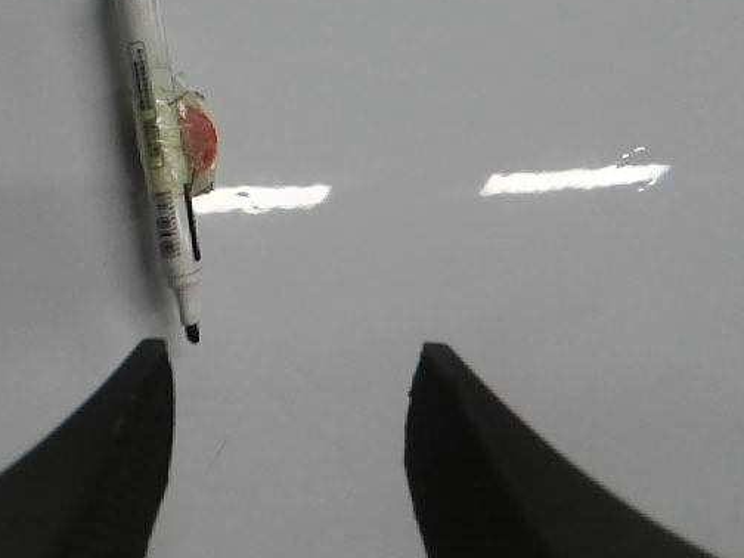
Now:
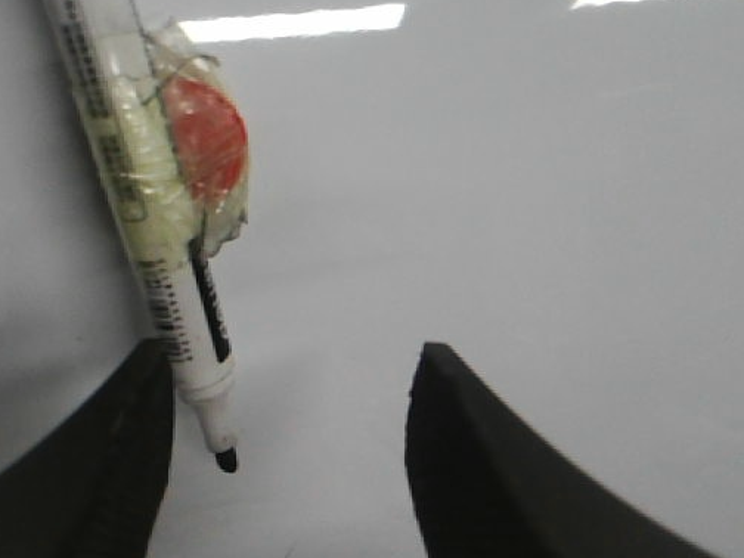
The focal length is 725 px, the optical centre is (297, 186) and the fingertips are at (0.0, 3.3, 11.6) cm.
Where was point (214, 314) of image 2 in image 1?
[194, 232]
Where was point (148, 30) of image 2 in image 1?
[173, 71]
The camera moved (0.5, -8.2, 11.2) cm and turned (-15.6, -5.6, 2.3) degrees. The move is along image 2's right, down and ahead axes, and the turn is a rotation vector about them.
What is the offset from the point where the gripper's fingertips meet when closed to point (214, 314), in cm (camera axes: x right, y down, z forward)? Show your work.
Match in image 1: (194, 232)
Lens distortion: small
Without the rotation = (194, 232) rotated by (15.6, 5.6, -2.3) degrees = (263, 35)
Shift in y = 35 - 314 = -279 px
Pixels from centre = 35 - 186 = -151 px
Depth = (focal length * move down - pixels from centre * move ahead) / shift = (725 * (-8.2) - (-151) * 11.2) / (-279) = (-5945 - (-1691.2)) / (-279) = -4253.8 / (-279) = 15.2 cm
Right of the camera = (x - centre x) * depth / focal length = (214 - 297) * 15.2 / 725 = -1.7 cm
Down from the camera = (y - centre y) * depth / focal length = (314 - 186) * 15.2 / 725 = 2.7 cm
Offset = (right, down, depth) - fingertips = (-1.7, 2.7, 15.2) - (0.0, 3.3, 11.6) = (-1.7, -0.6, 3.6) cm
Between the fingers? no
